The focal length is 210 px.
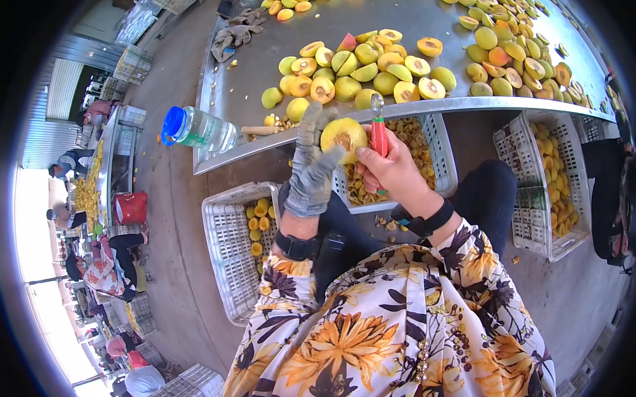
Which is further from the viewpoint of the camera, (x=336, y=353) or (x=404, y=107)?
(x=404, y=107)

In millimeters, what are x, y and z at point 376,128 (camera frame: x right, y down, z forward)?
(74, -91, 250)

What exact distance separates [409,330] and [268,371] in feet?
0.502

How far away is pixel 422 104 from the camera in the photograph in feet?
1.071

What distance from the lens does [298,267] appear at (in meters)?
0.304

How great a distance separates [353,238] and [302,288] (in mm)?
223

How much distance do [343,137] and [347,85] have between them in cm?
20.4

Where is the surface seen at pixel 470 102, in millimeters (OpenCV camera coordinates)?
(301, -197, 295)

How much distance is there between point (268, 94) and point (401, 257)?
0.479 m

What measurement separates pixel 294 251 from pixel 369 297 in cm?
12.5

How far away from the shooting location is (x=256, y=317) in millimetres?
271

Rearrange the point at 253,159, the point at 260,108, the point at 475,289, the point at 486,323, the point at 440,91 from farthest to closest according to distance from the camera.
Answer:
the point at 253,159 > the point at 260,108 > the point at 440,91 > the point at 475,289 > the point at 486,323

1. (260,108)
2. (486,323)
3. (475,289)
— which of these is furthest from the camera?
(260,108)

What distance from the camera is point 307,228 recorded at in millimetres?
299

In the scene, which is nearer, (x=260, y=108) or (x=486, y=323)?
(x=486, y=323)

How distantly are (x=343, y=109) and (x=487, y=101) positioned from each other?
1.068ft

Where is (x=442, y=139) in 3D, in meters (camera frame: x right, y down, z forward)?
(0.336, -0.165, 0.471)

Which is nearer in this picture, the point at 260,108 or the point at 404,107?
the point at 404,107

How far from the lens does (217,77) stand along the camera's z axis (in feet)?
1.887

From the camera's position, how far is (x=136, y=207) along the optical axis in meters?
1.276

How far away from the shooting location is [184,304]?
115.7cm

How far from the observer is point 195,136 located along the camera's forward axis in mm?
502

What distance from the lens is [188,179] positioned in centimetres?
113.2
